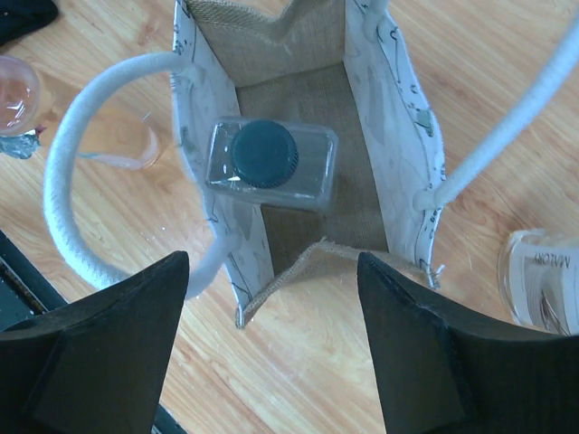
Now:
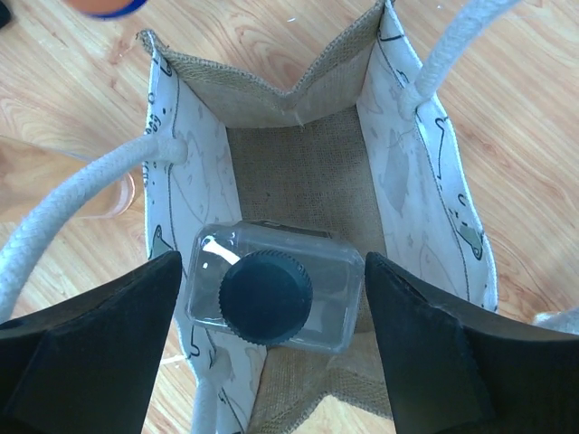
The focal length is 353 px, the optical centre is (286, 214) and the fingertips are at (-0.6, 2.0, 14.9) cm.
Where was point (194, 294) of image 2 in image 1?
[210, 166]
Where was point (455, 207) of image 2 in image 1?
[411, 100]
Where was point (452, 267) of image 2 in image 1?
[418, 160]
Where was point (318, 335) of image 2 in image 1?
[304, 188]
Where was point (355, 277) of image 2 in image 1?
[332, 146]
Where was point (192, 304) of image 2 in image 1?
[209, 173]
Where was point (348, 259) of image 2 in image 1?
[326, 133]
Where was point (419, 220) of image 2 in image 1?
[394, 137]
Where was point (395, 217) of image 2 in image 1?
[379, 147]
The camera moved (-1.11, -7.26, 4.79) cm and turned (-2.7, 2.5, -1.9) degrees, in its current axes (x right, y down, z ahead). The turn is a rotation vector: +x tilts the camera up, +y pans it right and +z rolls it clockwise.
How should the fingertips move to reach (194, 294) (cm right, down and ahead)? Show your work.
Match in image 1: (210, 166)
Lens distortion: small
With the camera's turn undone = (210, 166) rotated by (2.7, -2.5, 1.9) degrees = (195, 146)
Shift in y = 146 - 294 = -148 px
Pixels from centre = 146 - 214 = -68 px
Depth = (focal length * move down - pixels from centre * move ahead) / shift = (353 * (-7.26) - (-68) * 4.79) / (-148) = (-2562.78 - (-325.72)) / (-148) = -2237.06 / (-148) = 15.1 cm
Right of the camera = (x - centre x) * depth / focal length = (194 - 286) * 15.1 / 353 = -3.9 cm
Down from the camera = (y - centre y) * depth / focal length = (294 - 214) * 15.1 / 353 = 3.4 cm
From the fingertips = (right, down, depth) - fingertips = (-3.9, 3.4, 15.1) - (-0.6, 2.0, 14.9) = (-3.3, 1.4, 0.2) cm
Is that point where the fingertips would close? maybe
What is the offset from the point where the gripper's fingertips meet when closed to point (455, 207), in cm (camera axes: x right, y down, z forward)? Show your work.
Match in image 1: (411, 100)
Lens distortion: small
With the camera's turn undone = (411, 100) rotated by (2.7, -2.5, 1.9) degrees = (400, 87)
Shift in y = 87 - 207 = -120 px
Pixels from centre = 87 - 214 = -127 px
Depth = (focal length * move down - pixels from centre * move ahead) / shift = (353 * (-7.26) - (-127) * 4.79) / (-120) = (-2562.78 - (-608.33)) / (-120) = -1954.45 / (-120) = 16.3 cm
Right of the camera = (x - centre x) * depth / focal length = (455 - 286) * 16.3 / 353 = 7.8 cm
Down from the camera = (y - centre y) * depth / focal length = (207 - 214) * 16.3 / 353 = -0.3 cm
From the fingertips = (right, down, depth) - fingertips = (7.8, -0.3, 16.3) - (-0.6, 2.0, 14.9) = (8.4, -2.3, 1.4) cm
Is that point where the fingertips would close? no
